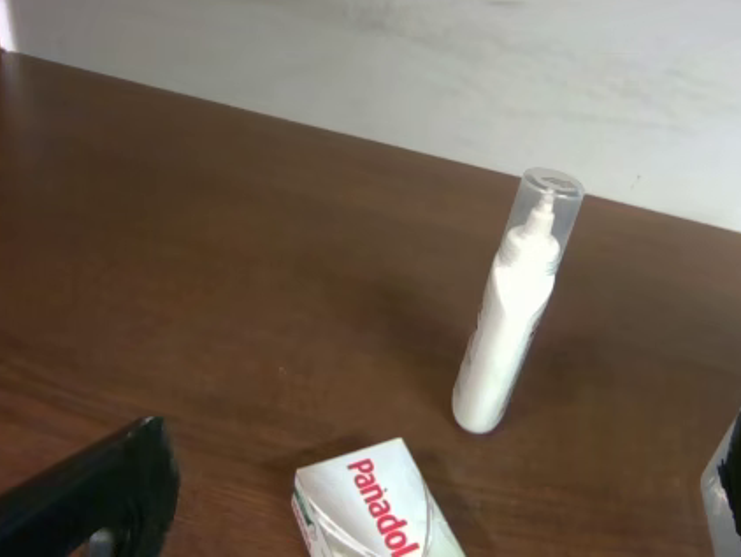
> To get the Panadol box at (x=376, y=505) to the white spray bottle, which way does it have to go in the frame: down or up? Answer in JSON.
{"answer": "up"}
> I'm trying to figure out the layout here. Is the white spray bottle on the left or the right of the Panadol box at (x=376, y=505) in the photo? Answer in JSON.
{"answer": "right"}
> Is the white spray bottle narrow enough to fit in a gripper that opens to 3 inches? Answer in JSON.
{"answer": true}
